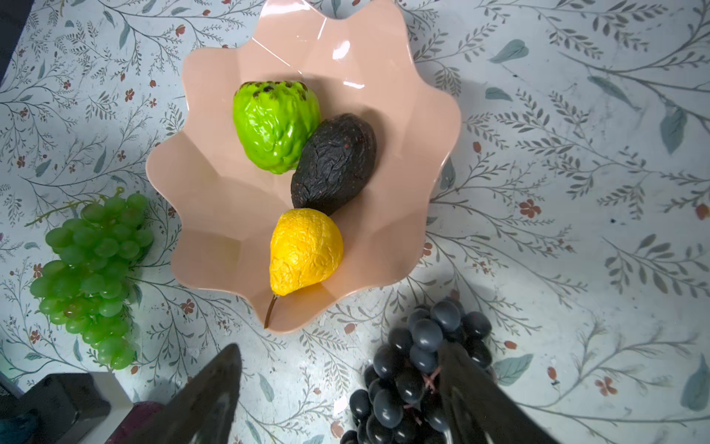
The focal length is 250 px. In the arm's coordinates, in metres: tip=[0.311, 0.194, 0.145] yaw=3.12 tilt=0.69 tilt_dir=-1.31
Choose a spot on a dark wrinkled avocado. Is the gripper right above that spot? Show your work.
Dark wrinkled avocado: pixel (336, 165)
Spot straight below the gripper: (378, 308)
Gap right in the picture: about -0.023 m
Gap up in the picture: about 0.104 m
Picture right, in the arm's axes = (cos(yaw), sin(yaw)) = (cos(3.12), sin(3.12)) = (-1.000, 0.022)
Picture up, in the arm's axes = (-sin(yaw), cos(yaw)) = (-0.022, -1.000)
Move = gap right * picture right + gap up * picture up = -0.023 * (-1.000, 0.022) + 0.104 * (-0.022, -1.000) = (0.021, -0.105) m
Goal = tip + move = (0.311, 0.194) + (0.021, -0.105) = (0.332, 0.089) m
Length of the move = sqrt(0.021^2 + (-0.105)^2) = 0.107 m
Lined up (within 0.02 m)? 0.107 >= 0.02, so no
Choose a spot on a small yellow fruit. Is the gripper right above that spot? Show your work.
Small yellow fruit: pixel (307, 239)
Spot straight below the gripper: (378, 308)
Gap right in the picture: about -0.041 m
Gap up in the picture: about 0.050 m
Picture right, in the arm's axes = (cos(yaw), sin(yaw)) = (cos(3.12), sin(3.12)) = (-1.000, 0.022)
Picture up, in the arm's axes = (-sin(yaw), cos(yaw)) = (-0.022, -1.000)
Move = gap right * picture right + gap up * picture up = -0.041 * (-1.000, 0.022) + 0.050 * (-0.022, -1.000) = (0.040, -0.051) m
Goal = tip + move = (0.311, 0.194) + (0.040, -0.051) = (0.351, 0.143) m
Length of the move = sqrt(0.040^2 + (-0.051)^2) = 0.065 m
Lined up (within 0.02 m)? 0.065 >= 0.02, so no
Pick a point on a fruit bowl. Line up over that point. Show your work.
Fruit bowl: pixel (348, 57)
Spot straight below the gripper: (378, 308)
Gap right in the picture: about -0.016 m
Gap up in the picture: about 0.203 m
Picture right, in the arm's axes = (cos(yaw), sin(yaw)) = (cos(3.12), sin(3.12)) = (-1.000, 0.022)
Picture up, in the arm's axes = (-sin(yaw), cos(yaw)) = (-0.022, -1.000)
Move = gap right * picture right + gap up * picture up = -0.016 * (-1.000, 0.022) + 0.203 * (-0.022, -1.000) = (0.012, -0.203) m
Goal = tip + move = (0.311, 0.194) + (0.012, -0.203) = (0.323, -0.009) m
Length of the move = sqrt(0.012^2 + (-0.203)^2) = 0.203 m
Lined up to begin with (within 0.02 m)? 0.203 >= 0.02, so no
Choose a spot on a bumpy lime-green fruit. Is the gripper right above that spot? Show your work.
Bumpy lime-green fruit: pixel (277, 111)
Spot straight below the gripper: (378, 308)
Gap right in the picture: about -0.064 m
Gap up in the picture: about 0.139 m
Picture right, in the arm's axes = (cos(yaw), sin(yaw)) = (cos(3.12), sin(3.12)) = (-1.000, 0.022)
Picture up, in the arm's axes = (-sin(yaw), cos(yaw)) = (-0.022, -1.000)
Move = gap right * picture right + gap up * picture up = -0.064 * (-1.000, 0.022) + 0.139 * (-0.022, -1.000) = (0.061, -0.140) m
Goal = tip + move = (0.311, 0.194) + (0.061, -0.140) = (0.372, 0.054) m
Length of the move = sqrt(0.061^2 + (-0.140)^2) = 0.153 m
Lined up (within 0.02 m)? 0.153 >= 0.02, so no
